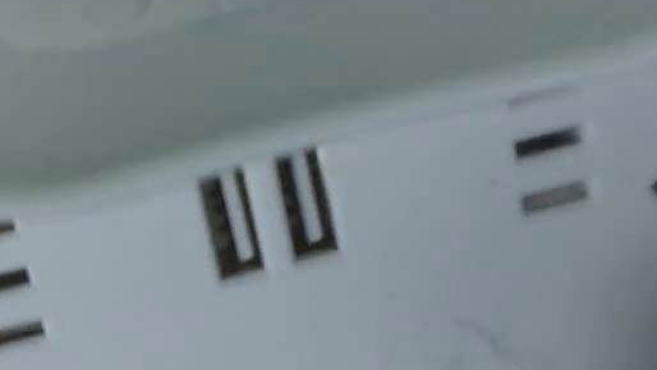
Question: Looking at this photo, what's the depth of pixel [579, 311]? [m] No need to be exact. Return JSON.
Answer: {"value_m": 0.15}

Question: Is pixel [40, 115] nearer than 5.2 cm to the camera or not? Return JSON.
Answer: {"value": false}

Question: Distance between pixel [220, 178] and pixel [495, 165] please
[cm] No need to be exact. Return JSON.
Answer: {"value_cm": 3}

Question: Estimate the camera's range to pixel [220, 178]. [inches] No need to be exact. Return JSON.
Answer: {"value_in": 5}

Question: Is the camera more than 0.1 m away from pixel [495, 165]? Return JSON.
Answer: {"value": true}

